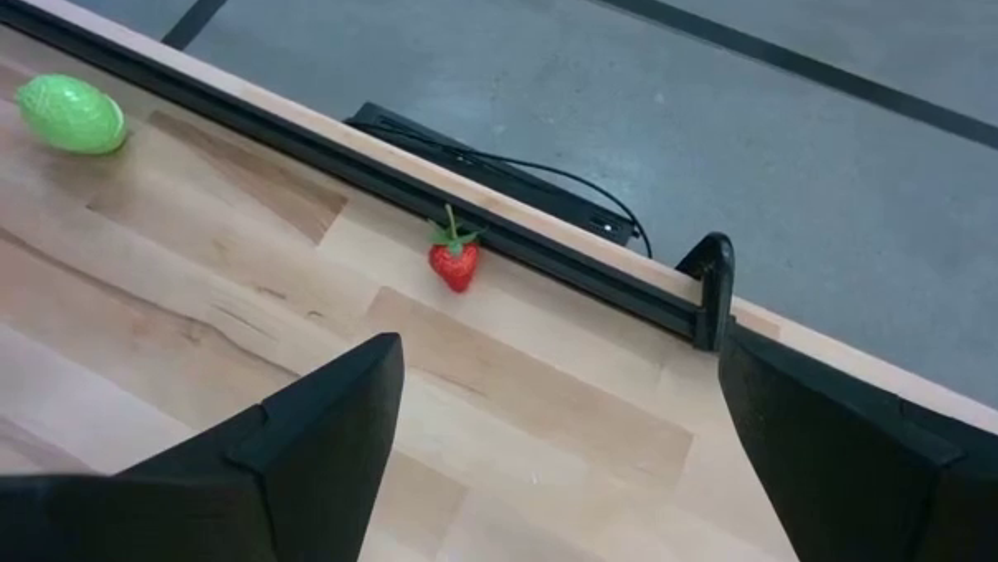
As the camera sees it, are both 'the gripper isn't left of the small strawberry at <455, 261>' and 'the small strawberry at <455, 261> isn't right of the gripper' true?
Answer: yes
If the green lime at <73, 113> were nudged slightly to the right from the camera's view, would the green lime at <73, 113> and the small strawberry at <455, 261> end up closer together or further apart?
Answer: closer together
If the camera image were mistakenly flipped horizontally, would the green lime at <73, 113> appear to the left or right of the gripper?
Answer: right
